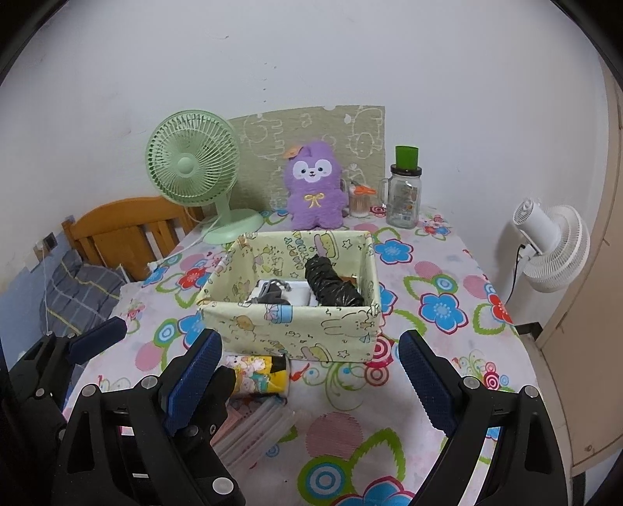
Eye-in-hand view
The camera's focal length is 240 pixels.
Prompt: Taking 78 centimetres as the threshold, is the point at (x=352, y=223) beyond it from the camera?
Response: no

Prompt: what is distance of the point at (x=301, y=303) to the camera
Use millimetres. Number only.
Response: 322

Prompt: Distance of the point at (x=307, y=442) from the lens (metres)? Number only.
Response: 0.197

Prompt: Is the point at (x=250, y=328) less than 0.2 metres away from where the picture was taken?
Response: no

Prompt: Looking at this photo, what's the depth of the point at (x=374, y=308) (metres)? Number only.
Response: 0.213

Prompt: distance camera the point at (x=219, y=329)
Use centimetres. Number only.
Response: 25.5

